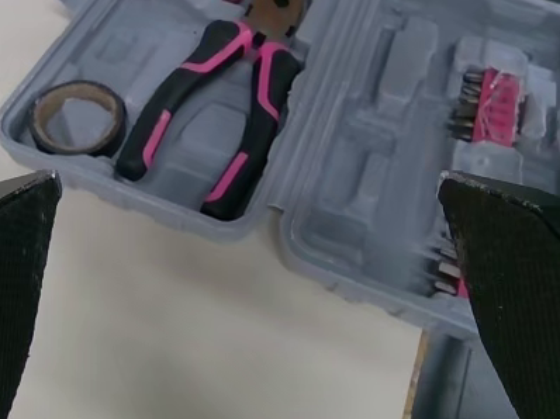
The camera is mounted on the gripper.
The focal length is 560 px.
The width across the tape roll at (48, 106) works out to 4 cm.
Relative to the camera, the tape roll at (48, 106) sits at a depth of 25 cm.
